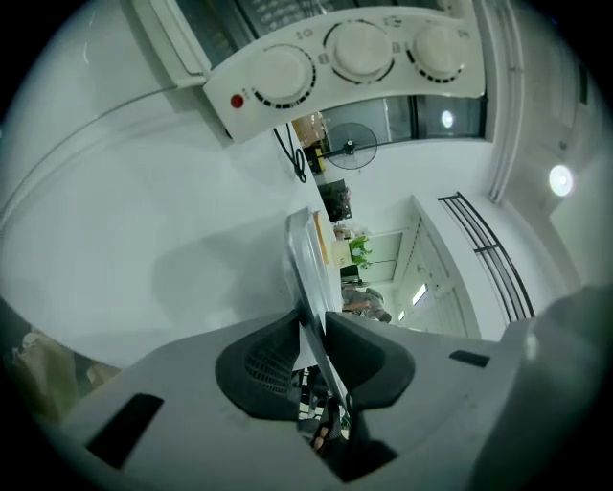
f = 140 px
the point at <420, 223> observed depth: 3.1 m.
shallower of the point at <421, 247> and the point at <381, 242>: The point at <421, 247>.
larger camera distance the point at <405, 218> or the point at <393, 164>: The point at <405, 218>.
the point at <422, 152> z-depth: 2.0 m.
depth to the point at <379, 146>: 2.2 m.
